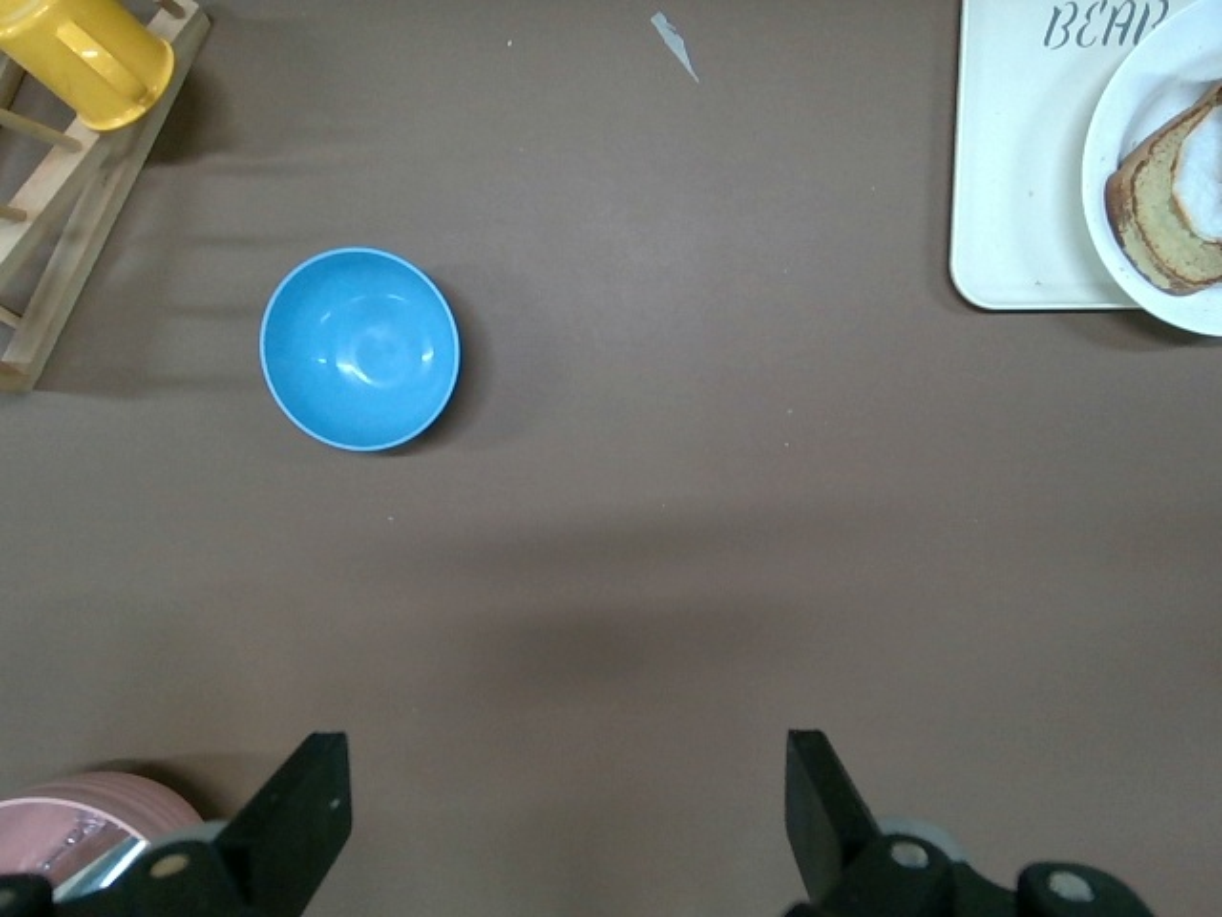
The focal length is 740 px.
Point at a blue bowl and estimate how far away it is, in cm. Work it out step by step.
Pixel: (358, 339)
Edge pixels: (359, 249), (359, 449)
Size in the image = 449 − 249 = 200 px
Real size ≈ 13.7 cm
Depth = focal length × real size / size in the image = 740 × 13.7 / 200 = 50.7 cm
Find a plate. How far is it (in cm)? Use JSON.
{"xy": [1169, 71], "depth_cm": 51.6}
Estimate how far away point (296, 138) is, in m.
0.529
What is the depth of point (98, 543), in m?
0.568
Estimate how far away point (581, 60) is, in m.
0.520
